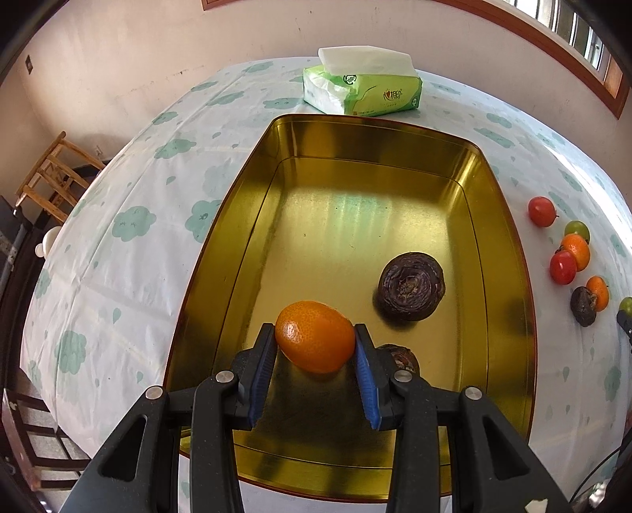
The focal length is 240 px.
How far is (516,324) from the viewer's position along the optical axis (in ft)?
0.330

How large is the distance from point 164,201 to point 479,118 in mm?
460

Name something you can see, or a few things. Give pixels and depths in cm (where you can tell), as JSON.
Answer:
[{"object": "gold tin tray", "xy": [253, 186], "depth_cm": 16.1}, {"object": "dark wrinkled fruit", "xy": [411, 286], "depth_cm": 12.6}, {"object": "green tissue pack", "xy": [362, 93], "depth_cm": 21.3}, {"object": "wooden chair", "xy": [51, 178]}]

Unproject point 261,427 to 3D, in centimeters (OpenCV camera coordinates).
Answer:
(-3.0, 9.1, 11.5)

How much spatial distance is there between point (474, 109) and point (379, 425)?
1.557ft

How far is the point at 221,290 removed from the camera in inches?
5.42

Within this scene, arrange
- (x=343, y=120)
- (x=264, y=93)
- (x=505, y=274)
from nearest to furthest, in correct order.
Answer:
1. (x=505, y=274)
2. (x=343, y=120)
3. (x=264, y=93)

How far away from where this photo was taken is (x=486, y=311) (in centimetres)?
14.0

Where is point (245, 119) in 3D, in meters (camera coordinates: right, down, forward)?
(-0.090, -0.195, 0.265)

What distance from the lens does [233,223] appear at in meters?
0.143

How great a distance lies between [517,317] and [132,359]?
0.836ft

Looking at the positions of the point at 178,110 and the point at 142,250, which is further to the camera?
the point at 178,110

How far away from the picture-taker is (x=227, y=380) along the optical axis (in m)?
0.073

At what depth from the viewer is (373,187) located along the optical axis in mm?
192

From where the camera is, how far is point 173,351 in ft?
0.297

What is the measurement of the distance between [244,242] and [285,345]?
0.087 meters

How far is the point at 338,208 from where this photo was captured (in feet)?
0.598

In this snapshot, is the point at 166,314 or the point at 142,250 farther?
the point at 142,250
